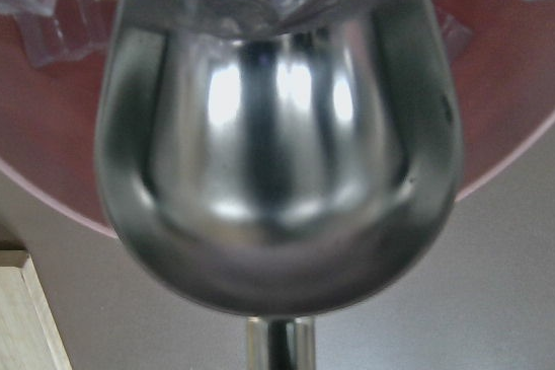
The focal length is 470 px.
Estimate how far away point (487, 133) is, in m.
0.158
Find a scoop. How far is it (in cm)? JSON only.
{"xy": [279, 173], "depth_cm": 13.4}
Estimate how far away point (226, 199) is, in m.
0.134
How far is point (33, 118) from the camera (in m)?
0.158
